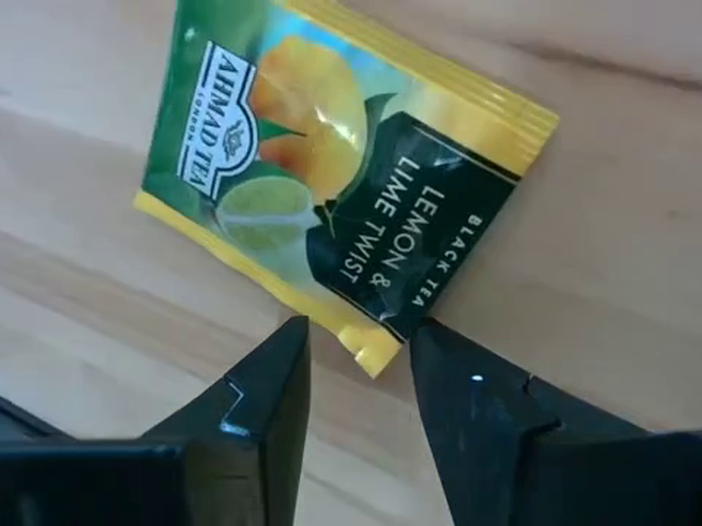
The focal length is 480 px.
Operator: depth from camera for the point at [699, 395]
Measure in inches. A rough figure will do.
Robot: I'd estimate 3 in.
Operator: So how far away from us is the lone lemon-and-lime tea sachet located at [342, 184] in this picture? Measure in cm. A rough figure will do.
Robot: Roughly 9 cm.
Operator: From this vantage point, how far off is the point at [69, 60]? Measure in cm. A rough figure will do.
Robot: The depth is 11 cm.
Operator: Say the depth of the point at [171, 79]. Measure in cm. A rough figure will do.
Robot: I'd estimate 10 cm.
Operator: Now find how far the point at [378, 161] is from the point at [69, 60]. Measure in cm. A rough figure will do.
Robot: I get 8 cm.
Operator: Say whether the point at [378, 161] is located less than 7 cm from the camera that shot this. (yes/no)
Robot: No.
